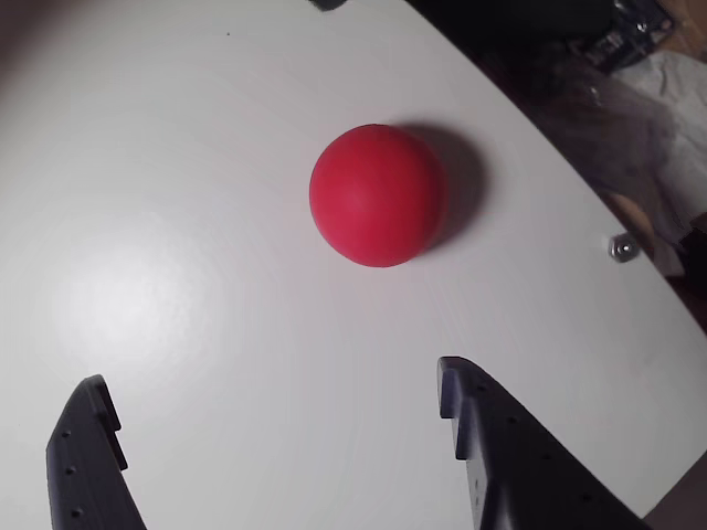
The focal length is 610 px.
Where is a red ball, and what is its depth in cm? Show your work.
Location: (379, 181)
Opposite edges: (316, 164), (439, 226)
Size in pixels = sqrt((439 - 316)^2 + (226 - 164)^2) = 138 px
Real size ≈ 5.7 cm
Depth = focal length * real size / size in pixels = 610 * 5.7 / 138 = 25.2 cm
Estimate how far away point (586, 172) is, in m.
0.408
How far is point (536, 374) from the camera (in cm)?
29.1
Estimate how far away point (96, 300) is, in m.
0.289
